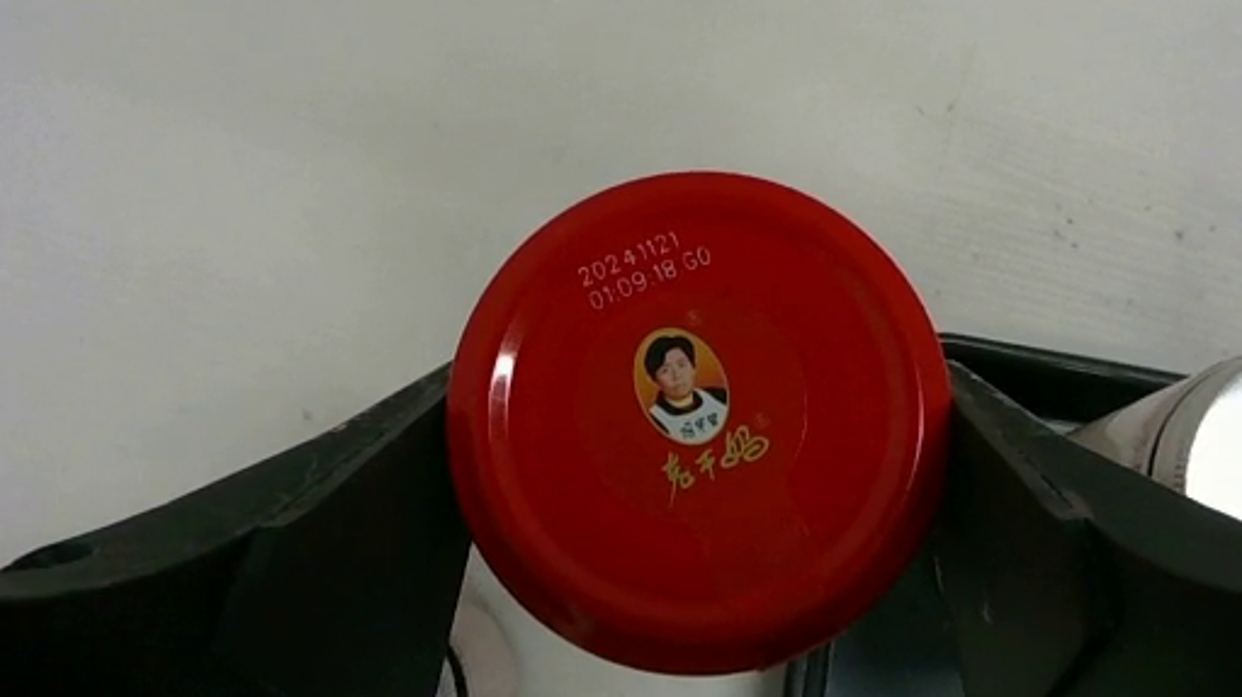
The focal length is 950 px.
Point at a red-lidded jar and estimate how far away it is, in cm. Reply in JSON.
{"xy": [698, 387], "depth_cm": 12.2}
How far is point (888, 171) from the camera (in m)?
0.333
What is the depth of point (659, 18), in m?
0.347
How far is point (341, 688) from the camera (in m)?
0.094
